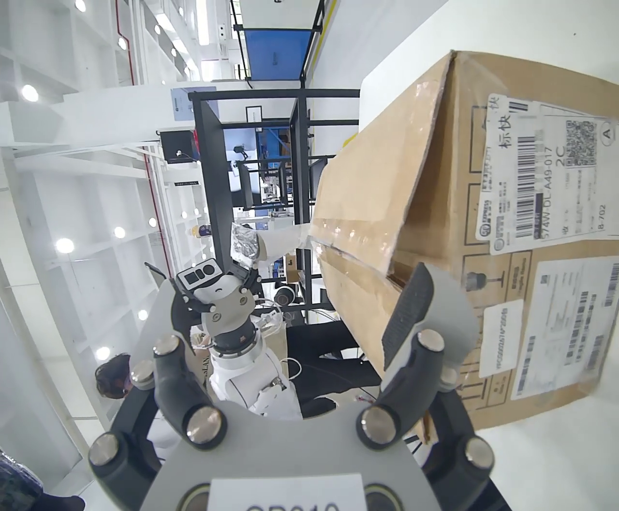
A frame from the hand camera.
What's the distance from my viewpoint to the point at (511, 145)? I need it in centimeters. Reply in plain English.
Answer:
In this image, the depth of the point at (511, 145) is roughly 11.9 centimeters.
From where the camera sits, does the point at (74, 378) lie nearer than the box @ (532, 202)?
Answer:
No.
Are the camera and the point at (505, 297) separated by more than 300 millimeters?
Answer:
No.
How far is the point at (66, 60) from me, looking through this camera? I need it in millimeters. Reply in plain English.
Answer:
The point at (66, 60) lies at roughly 2611 millimeters from the camera.
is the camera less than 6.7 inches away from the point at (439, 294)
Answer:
Yes.
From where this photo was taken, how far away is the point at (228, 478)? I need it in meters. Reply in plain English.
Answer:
Along the camera's viewing axis, the point at (228, 478) is 0.048 meters out.
